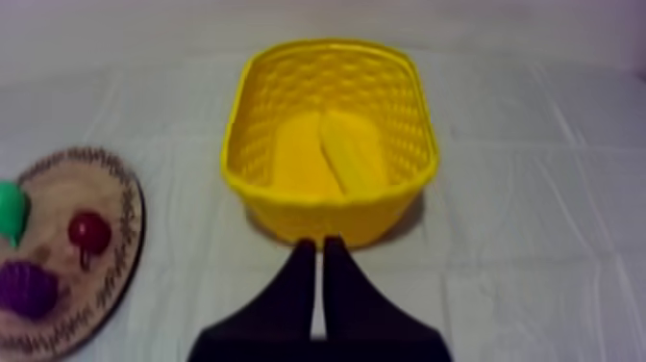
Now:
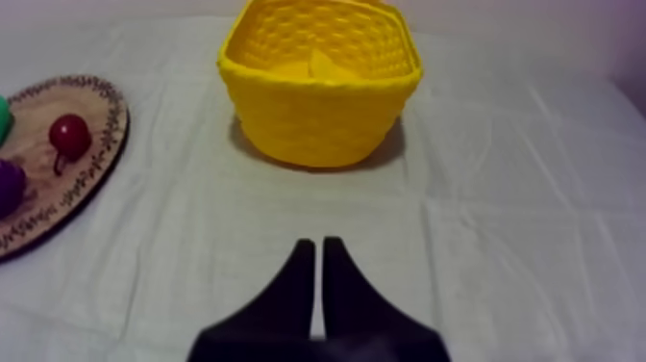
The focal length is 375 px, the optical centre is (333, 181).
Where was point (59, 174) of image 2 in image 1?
[86, 270]
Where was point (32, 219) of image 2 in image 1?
[72, 320]
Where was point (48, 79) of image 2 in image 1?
[55, 152]
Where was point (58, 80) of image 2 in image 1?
[65, 154]
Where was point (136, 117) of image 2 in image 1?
[151, 197]
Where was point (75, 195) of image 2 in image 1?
[107, 297]
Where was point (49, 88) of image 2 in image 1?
[57, 163]
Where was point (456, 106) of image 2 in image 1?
[475, 146]
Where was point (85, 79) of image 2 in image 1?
[91, 152]
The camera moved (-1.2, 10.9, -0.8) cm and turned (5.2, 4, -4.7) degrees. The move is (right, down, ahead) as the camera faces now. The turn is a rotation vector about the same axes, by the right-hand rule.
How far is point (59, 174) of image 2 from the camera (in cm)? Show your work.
Match in image 1: (86, 270)
Lens distortion: too large to triangulate
Estimated depth ~ 31.5 cm
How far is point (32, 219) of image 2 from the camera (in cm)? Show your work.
Match in image 1: (72, 320)
Lens distortion: too large to triangulate
Estimated depth ~ 27.0 cm
